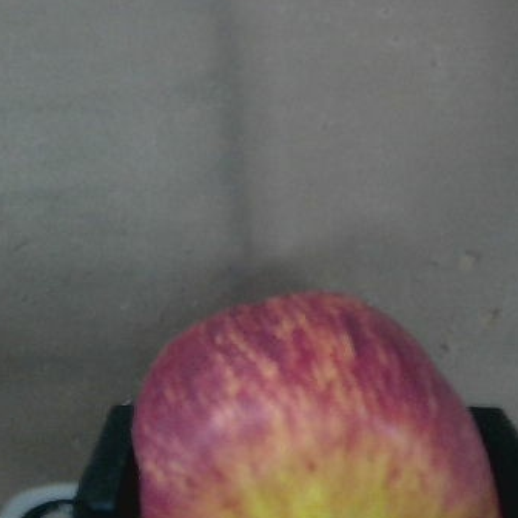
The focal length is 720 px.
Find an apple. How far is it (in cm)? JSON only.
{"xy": [309, 447], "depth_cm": 10.2}
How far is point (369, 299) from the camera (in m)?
0.160
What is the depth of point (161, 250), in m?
0.158
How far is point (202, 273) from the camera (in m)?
0.159
